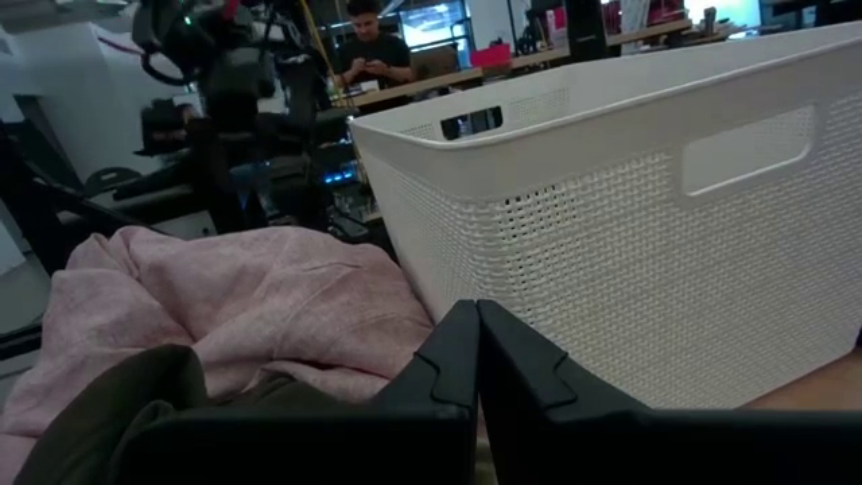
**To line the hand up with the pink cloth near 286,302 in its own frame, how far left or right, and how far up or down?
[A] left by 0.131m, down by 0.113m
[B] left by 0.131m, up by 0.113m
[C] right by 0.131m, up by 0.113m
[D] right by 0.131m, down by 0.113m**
[A] left by 0.131m, down by 0.113m

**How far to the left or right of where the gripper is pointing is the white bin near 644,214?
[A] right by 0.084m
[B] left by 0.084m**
[A] right by 0.084m

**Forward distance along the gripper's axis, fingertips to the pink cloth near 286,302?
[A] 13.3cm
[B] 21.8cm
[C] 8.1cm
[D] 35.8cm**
[B] 21.8cm

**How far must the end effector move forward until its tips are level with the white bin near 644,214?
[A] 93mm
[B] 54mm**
[A] 93mm

